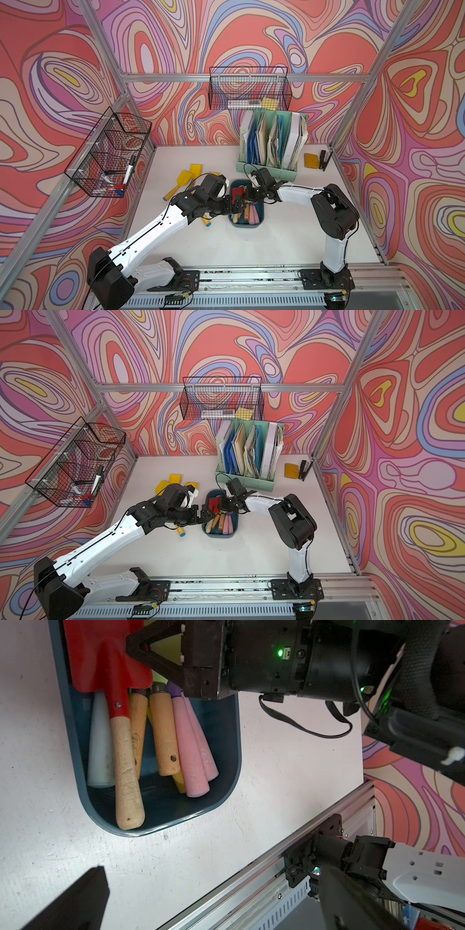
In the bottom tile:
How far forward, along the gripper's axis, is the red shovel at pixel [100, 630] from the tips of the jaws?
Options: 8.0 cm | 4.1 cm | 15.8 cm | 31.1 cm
15.8 cm
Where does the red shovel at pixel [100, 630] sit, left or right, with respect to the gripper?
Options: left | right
left
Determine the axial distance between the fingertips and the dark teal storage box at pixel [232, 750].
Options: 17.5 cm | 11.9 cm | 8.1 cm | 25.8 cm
17.5 cm
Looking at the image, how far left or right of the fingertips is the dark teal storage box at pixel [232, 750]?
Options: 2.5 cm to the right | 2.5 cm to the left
2.5 cm to the right
